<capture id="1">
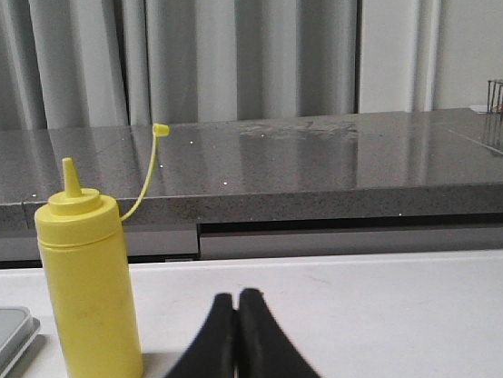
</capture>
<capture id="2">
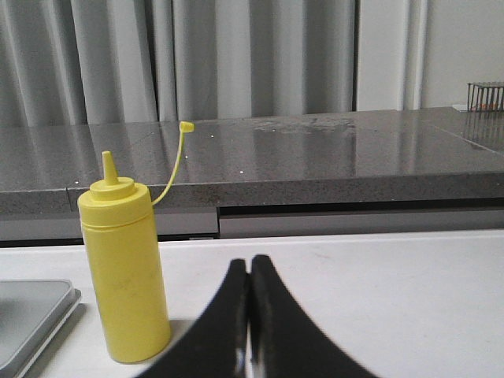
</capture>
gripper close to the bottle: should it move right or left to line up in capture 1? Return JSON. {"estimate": "left"}
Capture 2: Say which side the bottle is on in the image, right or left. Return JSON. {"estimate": "left"}
